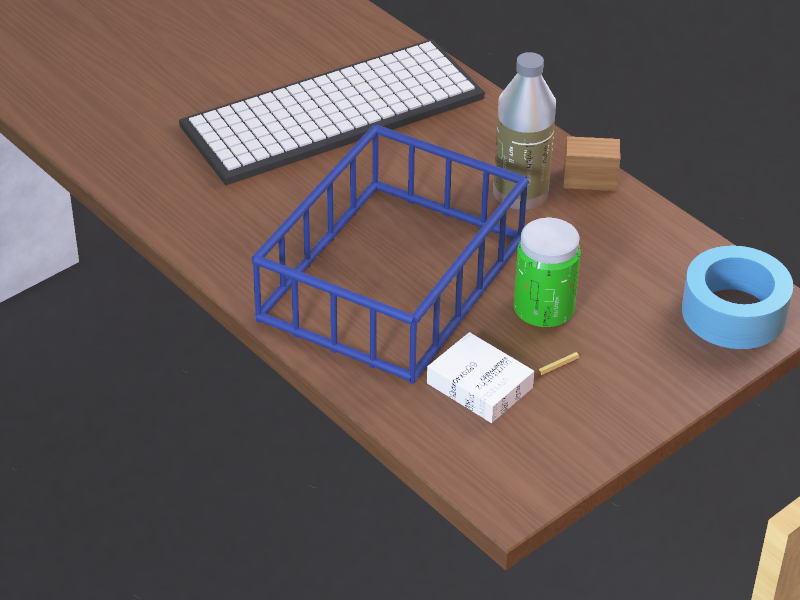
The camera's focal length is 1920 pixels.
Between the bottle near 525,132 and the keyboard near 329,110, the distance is 0.3 metres.
